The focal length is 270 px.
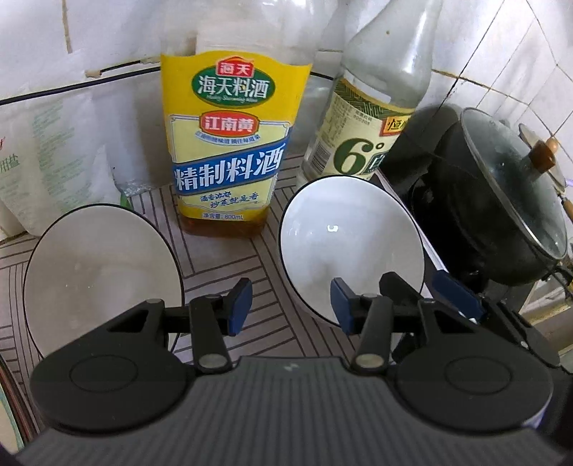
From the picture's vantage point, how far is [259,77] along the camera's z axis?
10.4 centimetres

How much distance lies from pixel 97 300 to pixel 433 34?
0.287 metres

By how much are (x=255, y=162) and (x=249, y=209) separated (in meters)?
0.045

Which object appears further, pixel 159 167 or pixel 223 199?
pixel 159 167

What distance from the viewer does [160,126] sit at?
17.6cm

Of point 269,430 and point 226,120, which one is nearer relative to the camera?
point 269,430

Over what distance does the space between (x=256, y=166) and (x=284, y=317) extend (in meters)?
0.107

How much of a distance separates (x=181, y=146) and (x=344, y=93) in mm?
107

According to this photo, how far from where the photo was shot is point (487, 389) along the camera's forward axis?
4.1 cm

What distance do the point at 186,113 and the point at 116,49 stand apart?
2.84 inches

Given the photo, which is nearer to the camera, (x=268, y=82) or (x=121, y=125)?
(x=268, y=82)

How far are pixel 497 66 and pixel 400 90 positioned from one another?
0.306 metres

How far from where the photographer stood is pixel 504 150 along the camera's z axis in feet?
0.828

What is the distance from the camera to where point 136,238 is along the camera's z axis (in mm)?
150

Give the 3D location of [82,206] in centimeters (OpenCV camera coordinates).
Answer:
(-13.0, -1.0, 13.2)

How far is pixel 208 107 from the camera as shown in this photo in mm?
112

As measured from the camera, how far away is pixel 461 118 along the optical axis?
266mm

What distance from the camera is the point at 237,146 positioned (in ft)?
0.442

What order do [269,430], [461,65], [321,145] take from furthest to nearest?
[461,65] > [321,145] > [269,430]

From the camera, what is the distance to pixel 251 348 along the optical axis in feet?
0.558

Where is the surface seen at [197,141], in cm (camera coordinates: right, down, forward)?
(-4.7, -4.2, 12.9)

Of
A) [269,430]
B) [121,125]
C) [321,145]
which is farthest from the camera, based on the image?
[321,145]

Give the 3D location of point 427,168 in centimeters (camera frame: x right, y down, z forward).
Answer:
(21.1, -8.4, 37.6)
